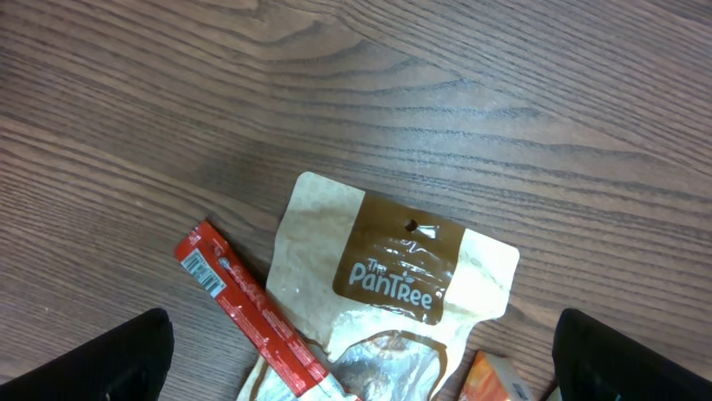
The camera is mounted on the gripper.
<question>Looking at this photo, what's the depth of the point at (187, 123)? Report lengths in inches. Digits only.</question>
<answer>8.9</answer>
<question>Please tell me the depth of the point at (75, 165) as seen from the camera. Report lengths in inches. Digits only.</question>
<answer>9.0</answer>
<question>How much distance separates the camera from the point at (240, 39)? Report lengths in inches. Digits only.</question>
<answer>8.6</answer>
<question>At what distance from the camera does the point at (65, 78) appear? Report lengths in inches. Digits only.</question>
<answer>8.7</answer>
<question>Could you tell me how far apart the point at (240, 39) and the point at (75, 165) really are? Report lengths in inches. Digits only.</question>
<answer>5.3</answer>
<question>Which one is more in the foreground, the point at (527, 108) or the point at (52, 375)?</question>
<answer>point at (52, 375)</answer>
